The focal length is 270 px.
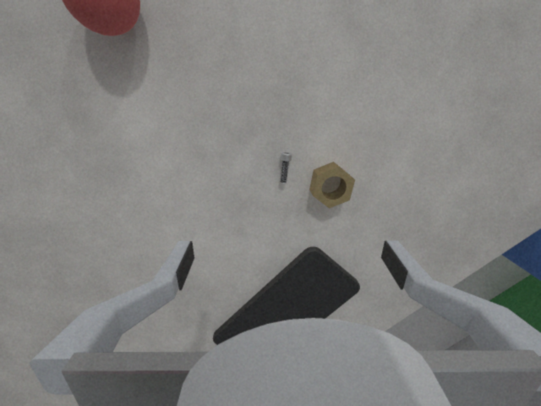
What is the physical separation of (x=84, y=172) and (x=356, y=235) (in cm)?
24.8

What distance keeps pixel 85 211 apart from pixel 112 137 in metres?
0.073

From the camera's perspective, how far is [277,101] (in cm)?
21.1

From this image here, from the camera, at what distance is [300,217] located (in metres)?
0.251

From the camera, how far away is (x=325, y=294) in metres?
0.277

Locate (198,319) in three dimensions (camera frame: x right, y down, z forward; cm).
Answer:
(-7.8, 12.6, 29.1)

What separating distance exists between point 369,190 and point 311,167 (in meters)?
0.059

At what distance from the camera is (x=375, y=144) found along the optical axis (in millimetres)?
228

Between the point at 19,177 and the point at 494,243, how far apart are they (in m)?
0.443

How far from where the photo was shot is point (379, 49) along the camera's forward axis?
0.660 feet

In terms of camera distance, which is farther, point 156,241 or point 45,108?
point 156,241

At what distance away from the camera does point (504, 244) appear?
0.902ft

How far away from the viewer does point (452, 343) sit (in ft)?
5.232

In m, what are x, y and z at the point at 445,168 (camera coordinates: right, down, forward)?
(0.156, -0.031, 0.240)

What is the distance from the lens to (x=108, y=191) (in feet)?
0.760

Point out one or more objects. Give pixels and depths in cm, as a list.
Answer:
- nut (334, 195): 23.4 cm
- bolt (285, 166): 22.4 cm
- phone (294, 294): 27.5 cm

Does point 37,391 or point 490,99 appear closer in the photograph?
point 490,99

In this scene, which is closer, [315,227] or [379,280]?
[315,227]
